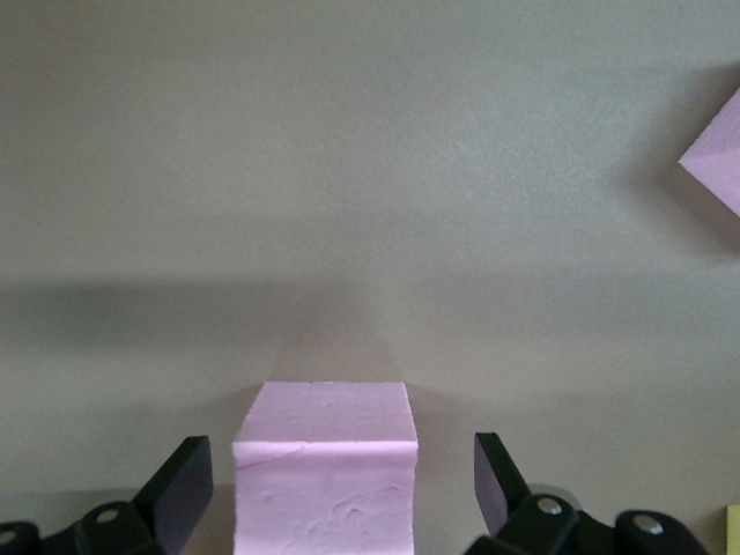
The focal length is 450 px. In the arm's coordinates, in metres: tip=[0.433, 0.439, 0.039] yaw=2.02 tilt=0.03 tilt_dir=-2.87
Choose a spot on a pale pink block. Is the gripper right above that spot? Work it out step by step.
Pale pink block: pixel (323, 474)
Spot straight below the gripper: (343, 442)
Gap right in the image ≈ -0.006 m
Gap up in the image ≈ -0.001 m
Image right, in the arm's axes = (cos(yaw), sin(yaw)) = (cos(2.02), sin(2.02)) = (-0.434, 0.901)
Image up, in the arm's axes = (-sin(yaw), cos(yaw)) = (-0.901, -0.434)
Move = gap right × image right + gap up × image up = -0.006 × (-0.434, 0.901) + (-0.001) × (-0.901, -0.434) = (0.004, -0.005) m
New position = tip + move = (0.433, 0.439) + (0.004, -0.005) = (0.437, 0.434) m
Distance to move = √(0.004² + (-0.005)²) = 0.006 m
Lined up (within 0.02 m)? 0.006 < 0.02, so yes
